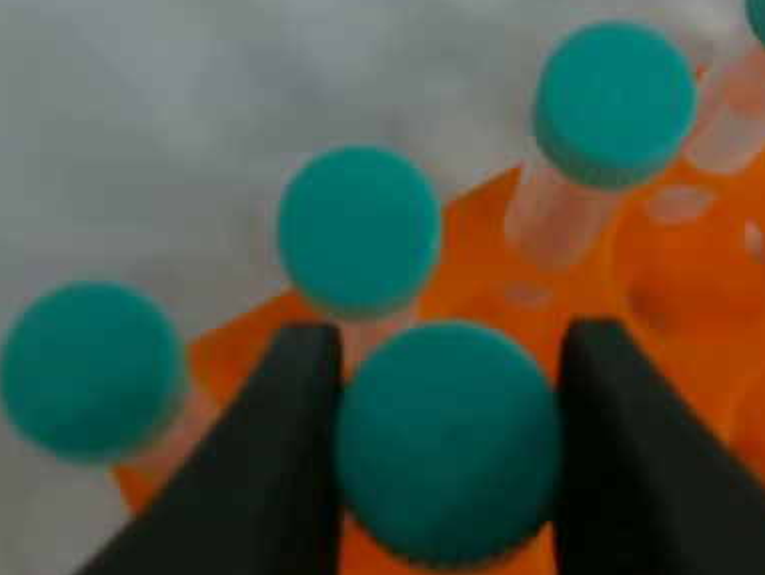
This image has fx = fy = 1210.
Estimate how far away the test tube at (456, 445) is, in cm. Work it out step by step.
Physical size ≈ 2.0 cm
Endpoints: (335, 445), (561, 445)
Apparent size = 561 - 335 = 226 px
Depth = focal length * physical size / apparent size = 1210 * 2.0 / 226 = 10.7 cm
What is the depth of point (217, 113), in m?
0.26
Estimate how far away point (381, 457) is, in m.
0.11
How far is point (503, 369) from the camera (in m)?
0.11
